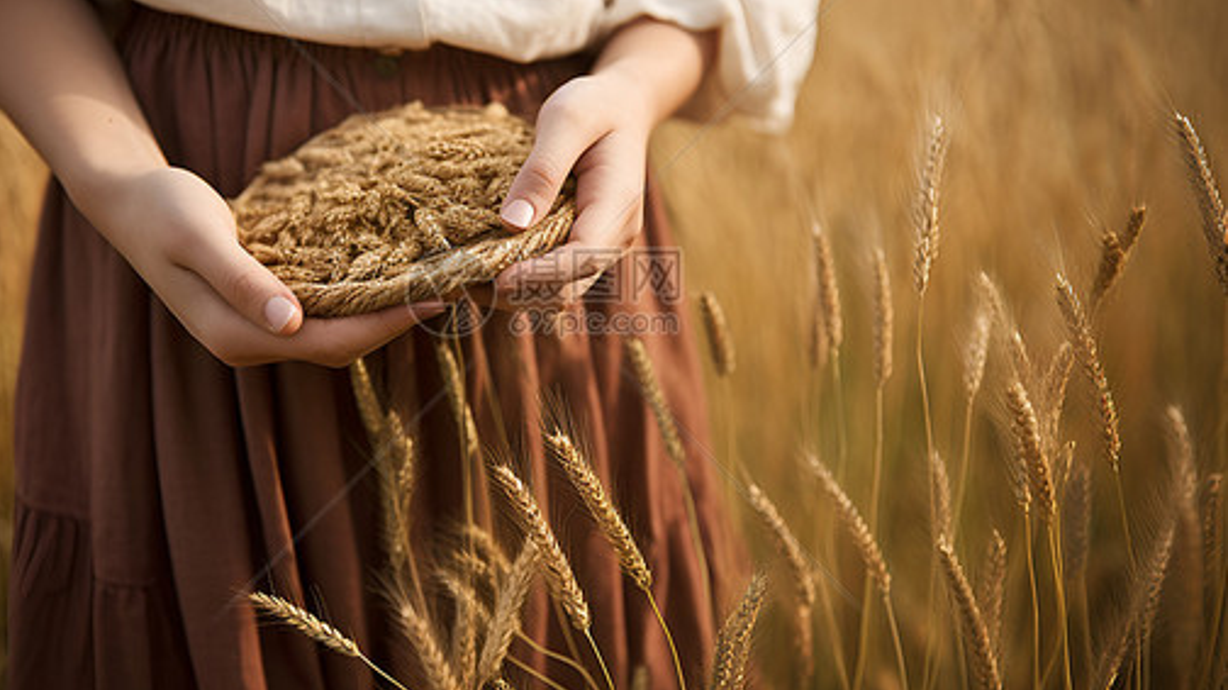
Question: Could you tell me how long the bundle of wheat is in the real world in m? No need to be exact. Answer in a sentence.
Answer: Based on the photo, the length of the bundle of wheat is estimated at 0.19 m.

Question: depth of the bundle of wheat
(Unit: m) No need to be exact. Answer in a sentence.
Answer: The bundle of wheat is at a depth of 0.53 m.

